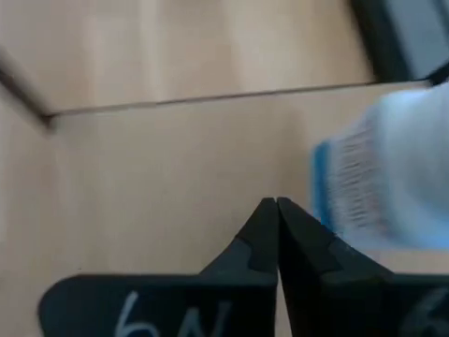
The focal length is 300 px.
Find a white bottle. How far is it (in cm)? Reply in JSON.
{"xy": [429, 174], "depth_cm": 7.6}
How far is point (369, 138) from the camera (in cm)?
9.5
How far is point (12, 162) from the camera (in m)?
0.161
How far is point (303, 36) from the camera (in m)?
0.222
